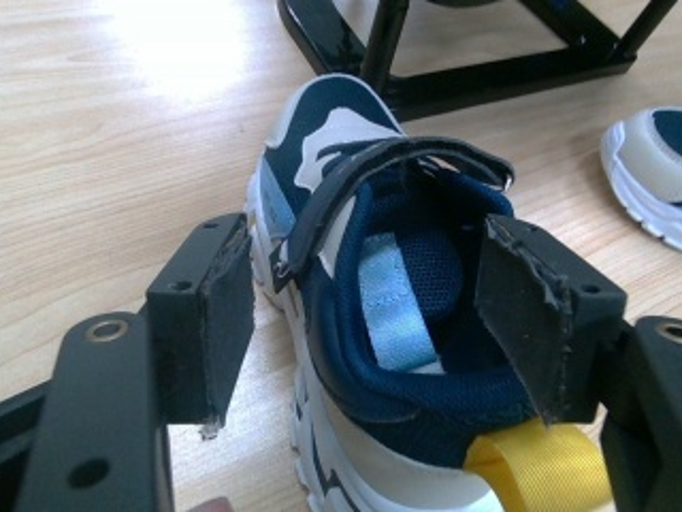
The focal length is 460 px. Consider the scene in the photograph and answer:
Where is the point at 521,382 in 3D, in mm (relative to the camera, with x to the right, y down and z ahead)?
(39, 28, 101)

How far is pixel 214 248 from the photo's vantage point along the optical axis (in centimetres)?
8.7

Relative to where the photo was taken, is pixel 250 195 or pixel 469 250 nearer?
pixel 469 250

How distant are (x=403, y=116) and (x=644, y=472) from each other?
26.3 cm

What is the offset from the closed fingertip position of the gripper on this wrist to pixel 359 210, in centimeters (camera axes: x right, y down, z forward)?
(0.2, -0.9, 3.4)

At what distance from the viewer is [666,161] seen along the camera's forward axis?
0.27m

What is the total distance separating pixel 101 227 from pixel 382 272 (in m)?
0.14

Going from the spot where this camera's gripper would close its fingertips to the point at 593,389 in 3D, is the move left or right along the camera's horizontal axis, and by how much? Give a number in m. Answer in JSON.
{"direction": "right", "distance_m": 0.040}

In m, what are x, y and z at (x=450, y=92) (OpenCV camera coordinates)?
(0.074, -0.110, 0.311)

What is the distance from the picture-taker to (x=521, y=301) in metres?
0.09

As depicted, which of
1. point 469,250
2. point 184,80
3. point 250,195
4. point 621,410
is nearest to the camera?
point 621,410

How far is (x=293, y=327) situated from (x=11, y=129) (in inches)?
7.58

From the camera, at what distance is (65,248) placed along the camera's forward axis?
0.705 feet

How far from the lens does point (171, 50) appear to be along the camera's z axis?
301 mm

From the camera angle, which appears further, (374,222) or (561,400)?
(374,222)

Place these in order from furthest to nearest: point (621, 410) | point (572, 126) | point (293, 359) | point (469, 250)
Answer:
point (572, 126) > point (293, 359) > point (469, 250) > point (621, 410)

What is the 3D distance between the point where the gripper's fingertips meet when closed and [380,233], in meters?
0.08

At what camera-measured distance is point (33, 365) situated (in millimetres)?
186

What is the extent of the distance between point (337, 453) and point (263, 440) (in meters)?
0.04

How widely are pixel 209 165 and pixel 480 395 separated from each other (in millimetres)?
200

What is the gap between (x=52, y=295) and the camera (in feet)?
0.66

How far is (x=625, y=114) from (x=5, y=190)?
0.41 meters

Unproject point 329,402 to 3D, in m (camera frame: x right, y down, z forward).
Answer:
(-0.004, 0.049, 0.156)

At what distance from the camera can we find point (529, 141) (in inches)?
12.43

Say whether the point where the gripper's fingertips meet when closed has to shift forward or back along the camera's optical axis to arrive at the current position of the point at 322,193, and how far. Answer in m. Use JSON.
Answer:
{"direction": "forward", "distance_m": 0.048}

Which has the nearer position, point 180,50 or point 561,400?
point 561,400

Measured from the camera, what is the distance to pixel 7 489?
6.0 centimetres
